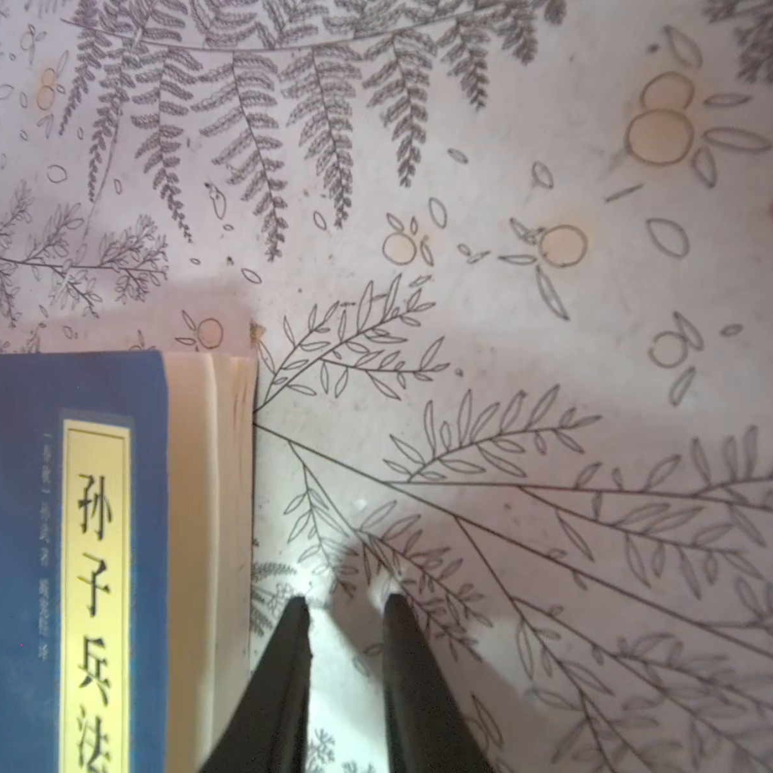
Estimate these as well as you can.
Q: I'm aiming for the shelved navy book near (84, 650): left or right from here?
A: Should be left.
